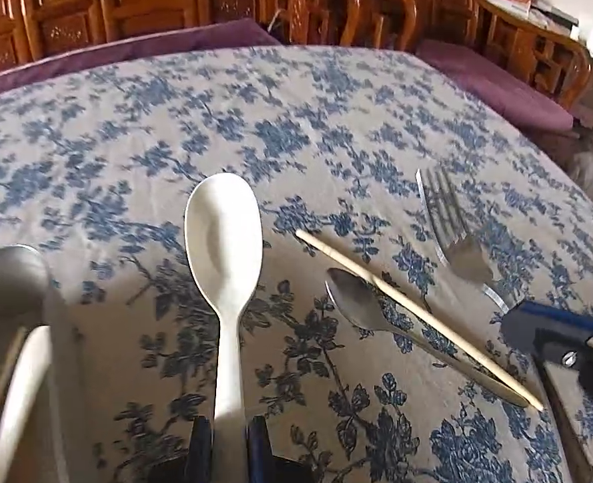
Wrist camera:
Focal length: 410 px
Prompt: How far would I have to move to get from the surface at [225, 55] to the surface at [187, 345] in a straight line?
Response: About 466 mm.

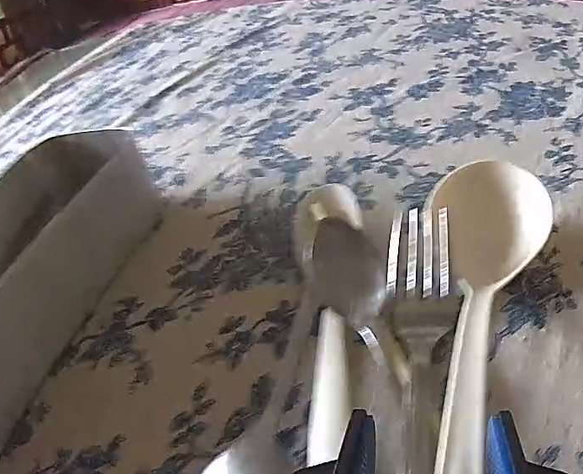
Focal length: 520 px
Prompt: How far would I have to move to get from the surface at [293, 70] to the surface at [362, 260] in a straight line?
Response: About 293 mm.

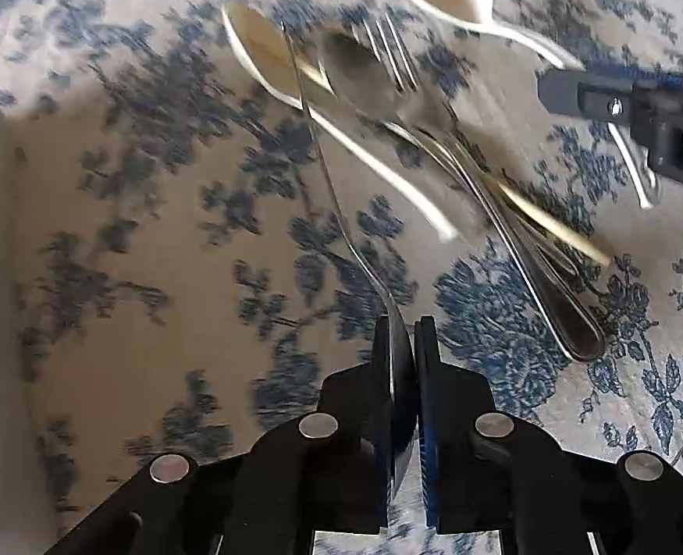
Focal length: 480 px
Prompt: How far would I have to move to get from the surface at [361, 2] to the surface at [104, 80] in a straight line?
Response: About 147 mm.

